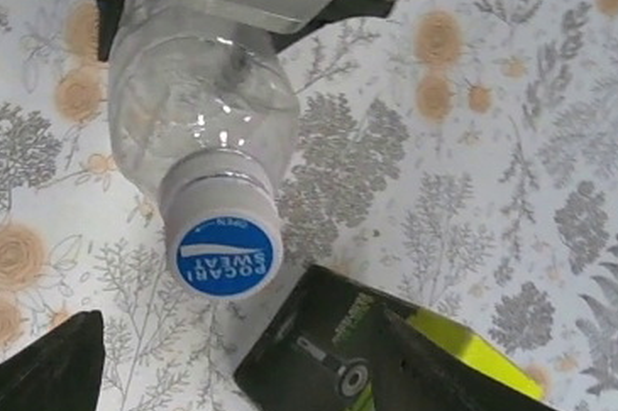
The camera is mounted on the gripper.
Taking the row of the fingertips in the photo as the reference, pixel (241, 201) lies above it.
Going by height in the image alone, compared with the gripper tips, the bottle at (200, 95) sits higher.
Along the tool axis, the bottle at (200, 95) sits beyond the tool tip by 7.0 centimeters.
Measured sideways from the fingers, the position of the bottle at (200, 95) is 1.0 centimeters left.
